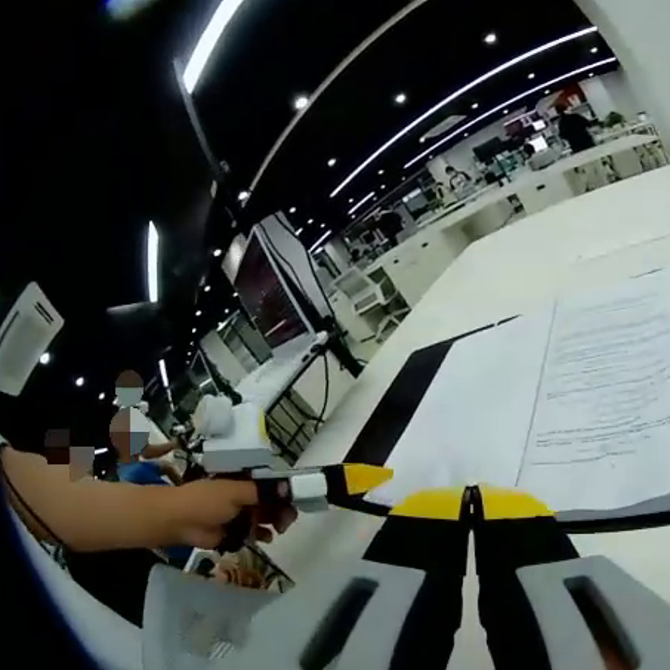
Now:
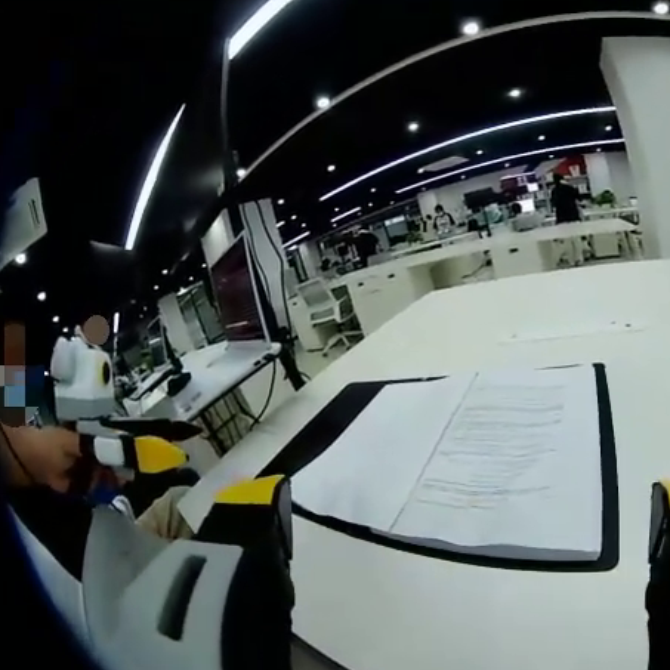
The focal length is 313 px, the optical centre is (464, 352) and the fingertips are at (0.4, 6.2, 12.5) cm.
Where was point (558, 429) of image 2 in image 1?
out of view
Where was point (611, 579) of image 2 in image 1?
out of view
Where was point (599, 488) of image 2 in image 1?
out of view
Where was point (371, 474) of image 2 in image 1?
[467, 444]
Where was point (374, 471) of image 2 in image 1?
[470, 439]
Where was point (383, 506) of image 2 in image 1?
[492, 481]
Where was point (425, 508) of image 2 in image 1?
[547, 471]
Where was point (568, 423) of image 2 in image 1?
out of view
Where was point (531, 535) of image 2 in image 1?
out of view
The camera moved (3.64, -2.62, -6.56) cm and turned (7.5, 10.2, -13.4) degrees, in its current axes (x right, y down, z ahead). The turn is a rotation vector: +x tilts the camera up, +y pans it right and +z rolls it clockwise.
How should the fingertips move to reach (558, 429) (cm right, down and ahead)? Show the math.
Same point in image 1: out of view, so can't triangulate
Depth by eye ≈ 32.6 cm
Right of the camera ≈ 10.3 cm
Down from the camera ≈ 8.5 cm
From the fingertips = (right, down, depth) − fingertips = (10.3, 8.5, 32.6) − (0.4, 6.2, 12.5) = (9.9, 2.3, 20.1) cm
If I closed now, would that point be between the fingertips? no
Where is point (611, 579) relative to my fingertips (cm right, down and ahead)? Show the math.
Same point in image 1: out of view, so can't triangulate
Depth by eye ≈ 16.6 cm
Right of the camera ≈ 10.8 cm
Down from the camera ≈ 16.6 cm
From the fingertips = (right, down, depth) − fingertips = (10.8, 16.6, 16.6) − (0.4, 6.2, 12.5) = (10.4, 10.4, 4.1) cm
If I closed now, would that point be between the fingertips? no
